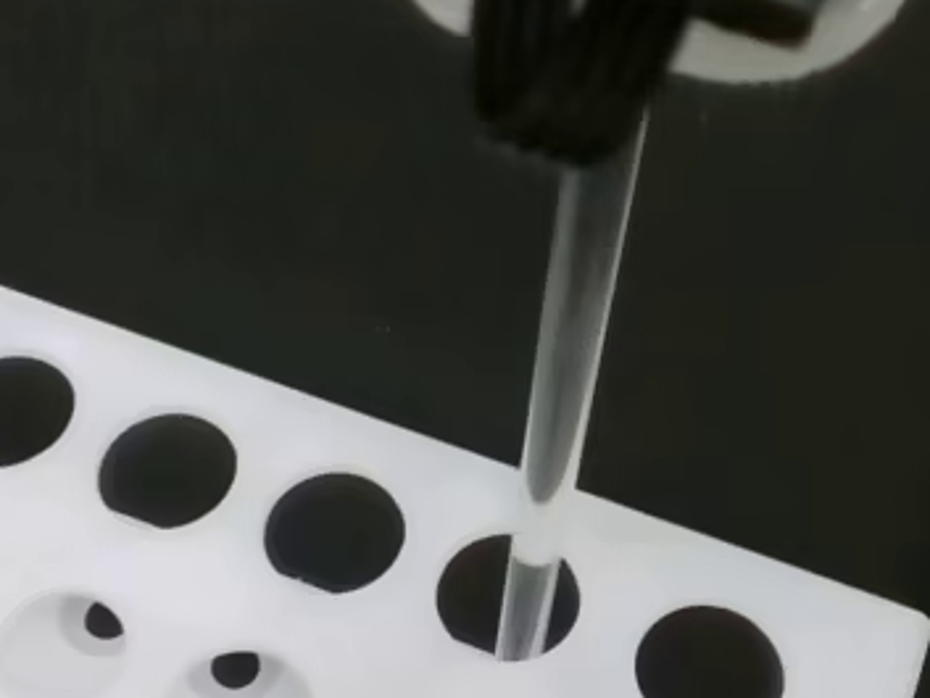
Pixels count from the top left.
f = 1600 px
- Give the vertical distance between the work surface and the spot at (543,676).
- around 0.092 meters
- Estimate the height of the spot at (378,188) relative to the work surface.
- around 0.000 meters
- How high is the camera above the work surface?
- around 0.319 meters
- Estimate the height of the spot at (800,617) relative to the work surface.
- around 0.091 meters
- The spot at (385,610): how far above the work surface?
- around 0.092 meters
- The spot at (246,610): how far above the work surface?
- around 0.092 meters
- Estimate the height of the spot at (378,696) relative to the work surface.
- around 0.091 meters
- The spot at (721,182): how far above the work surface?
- around 0.000 meters
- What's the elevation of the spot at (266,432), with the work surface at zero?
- around 0.091 meters
